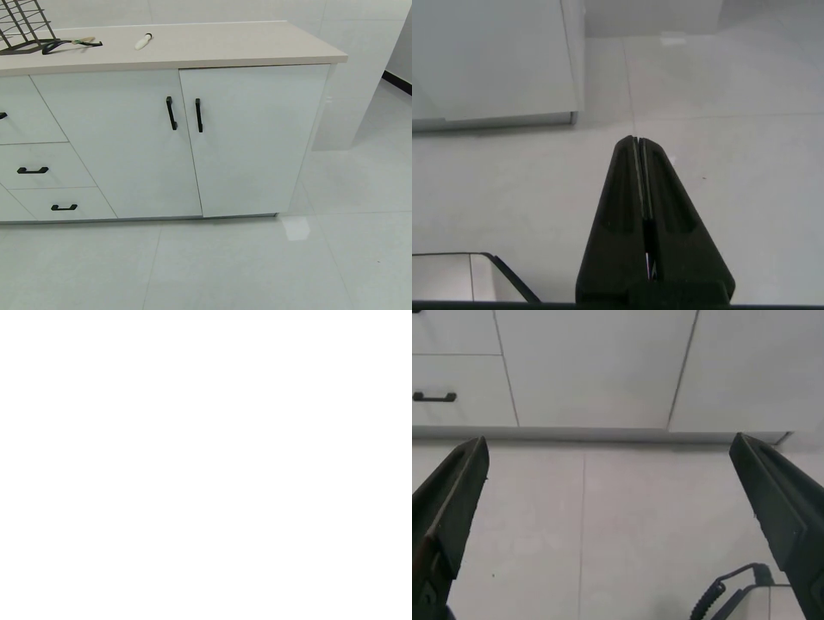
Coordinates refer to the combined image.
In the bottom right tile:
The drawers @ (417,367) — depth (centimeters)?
About 68.2 cm
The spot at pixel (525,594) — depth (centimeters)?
About 67.7 cm
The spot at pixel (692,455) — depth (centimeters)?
About 96.9 cm
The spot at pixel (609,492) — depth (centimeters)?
About 86.3 cm
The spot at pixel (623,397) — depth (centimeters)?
About 78.5 cm
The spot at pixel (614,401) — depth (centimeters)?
About 79.4 cm
